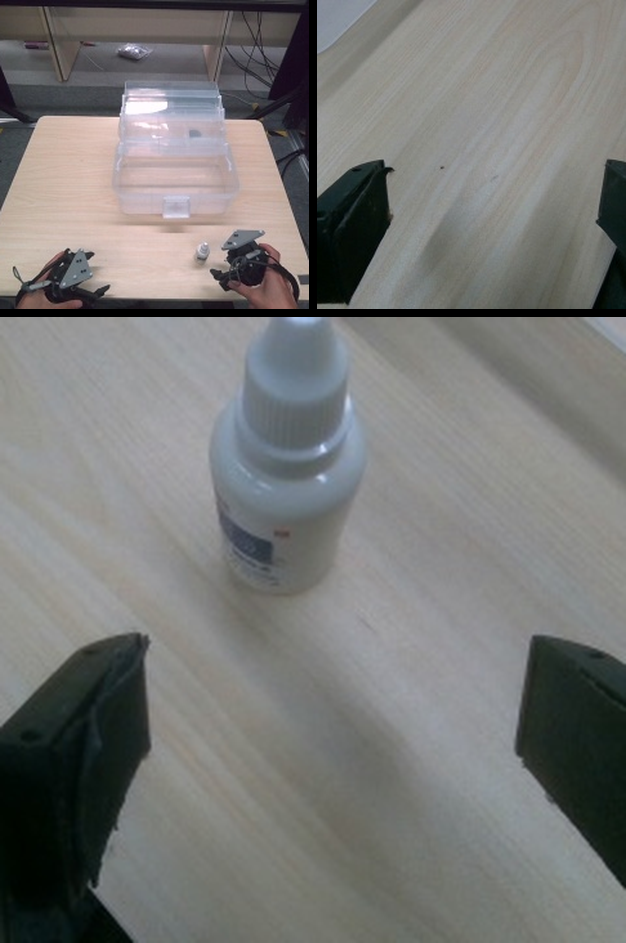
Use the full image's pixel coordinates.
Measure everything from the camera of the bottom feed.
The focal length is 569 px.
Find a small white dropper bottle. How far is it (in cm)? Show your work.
Location: (291, 474)
Endpoints: (209, 455), (363, 455)
Apparent size = 363 - 209 = 154 px
Real size ≈ 2.9 cm
Depth = focal length * real size / apparent size = 569 * 2.9 / 154 = 10.7 cm
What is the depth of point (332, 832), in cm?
14.0
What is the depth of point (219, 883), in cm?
13.6
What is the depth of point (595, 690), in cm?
7.9
